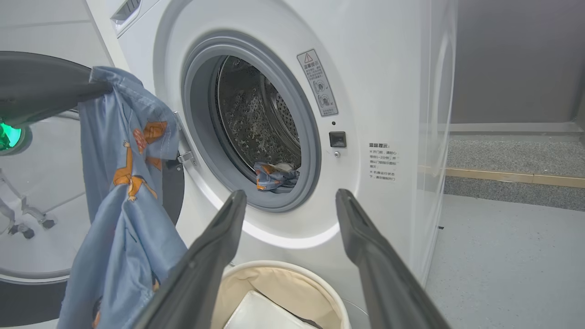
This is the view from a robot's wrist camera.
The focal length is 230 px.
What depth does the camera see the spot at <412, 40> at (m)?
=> 0.196 metres.
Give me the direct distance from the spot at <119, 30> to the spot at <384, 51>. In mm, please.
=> 530 millimetres.
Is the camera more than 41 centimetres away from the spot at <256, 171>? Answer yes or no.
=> Yes.
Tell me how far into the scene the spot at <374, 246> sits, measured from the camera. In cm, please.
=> 7.1 centimetres.
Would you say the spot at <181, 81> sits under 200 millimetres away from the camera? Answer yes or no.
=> No.
